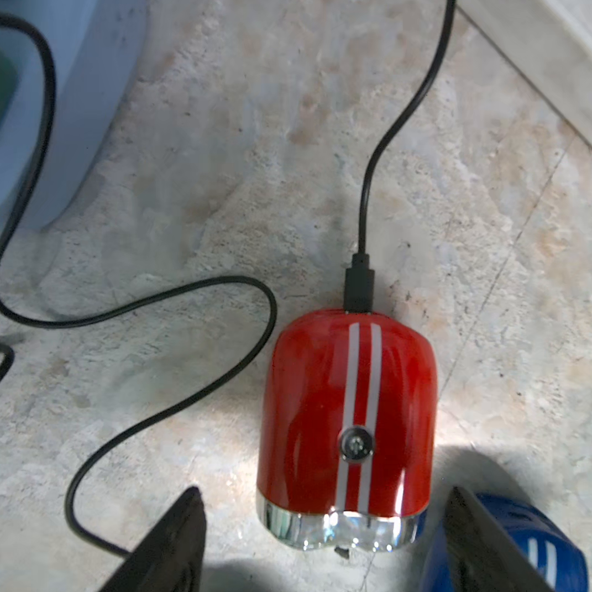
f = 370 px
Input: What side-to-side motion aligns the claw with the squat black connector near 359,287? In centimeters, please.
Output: right by 1.1
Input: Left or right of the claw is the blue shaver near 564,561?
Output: right
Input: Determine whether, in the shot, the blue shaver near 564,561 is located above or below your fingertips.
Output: Below
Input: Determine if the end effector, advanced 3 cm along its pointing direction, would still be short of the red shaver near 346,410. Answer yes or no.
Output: No
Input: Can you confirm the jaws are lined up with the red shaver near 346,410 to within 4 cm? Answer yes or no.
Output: Yes
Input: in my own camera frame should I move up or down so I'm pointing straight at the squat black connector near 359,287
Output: up
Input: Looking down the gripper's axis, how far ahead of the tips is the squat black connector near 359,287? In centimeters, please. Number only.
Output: 4.3
